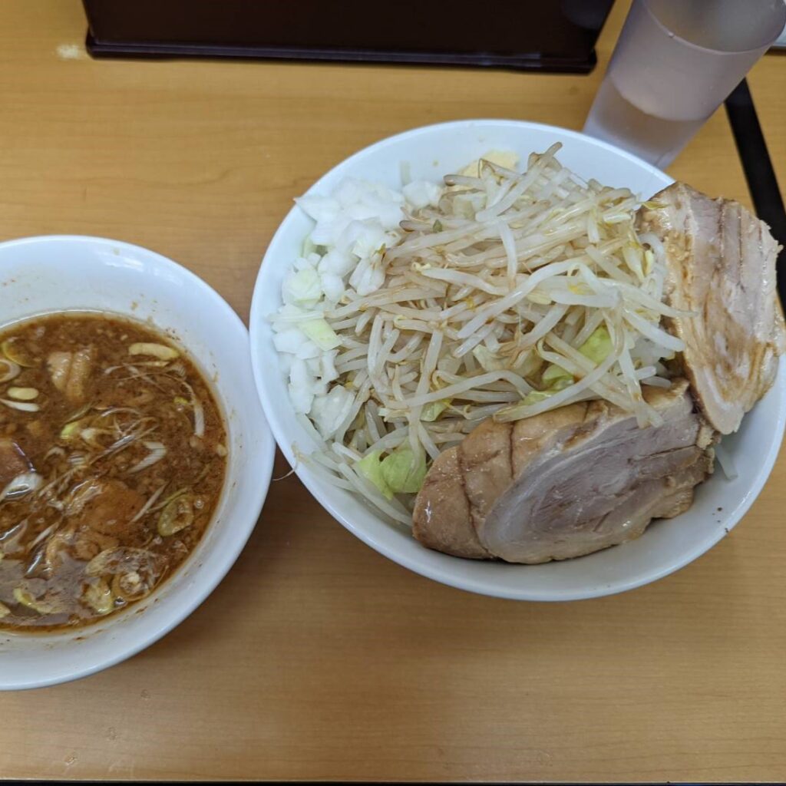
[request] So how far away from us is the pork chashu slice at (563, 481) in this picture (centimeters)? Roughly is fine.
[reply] 33 cm.
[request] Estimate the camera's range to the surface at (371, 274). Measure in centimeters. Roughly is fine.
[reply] 36 cm.
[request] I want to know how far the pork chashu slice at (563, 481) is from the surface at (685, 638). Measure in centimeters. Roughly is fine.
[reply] 10 cm.
